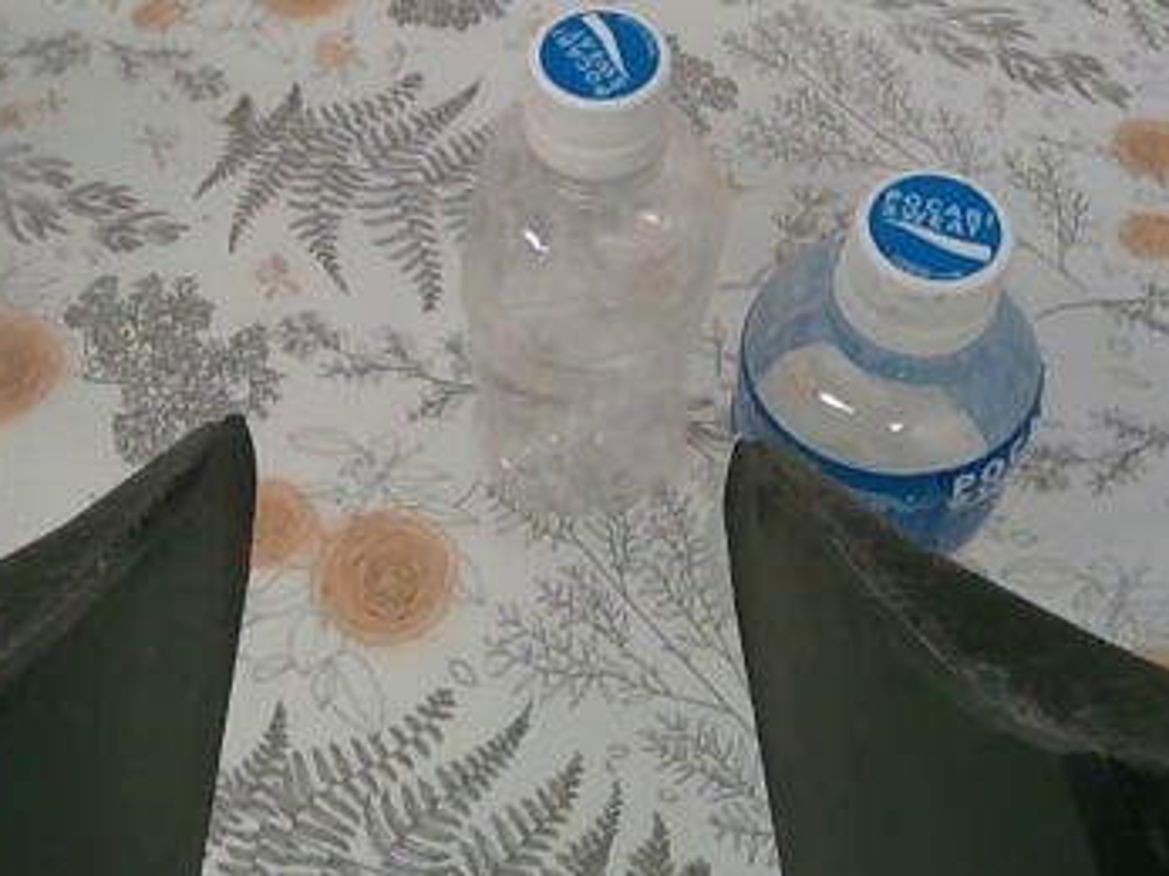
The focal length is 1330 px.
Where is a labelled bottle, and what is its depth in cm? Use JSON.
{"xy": [931, 237], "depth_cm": 24.4}
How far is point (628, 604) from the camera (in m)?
0.37
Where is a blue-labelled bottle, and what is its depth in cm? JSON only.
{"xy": [894, 399], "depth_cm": 26.1}
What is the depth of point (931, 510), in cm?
27.6
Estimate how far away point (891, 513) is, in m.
0.28
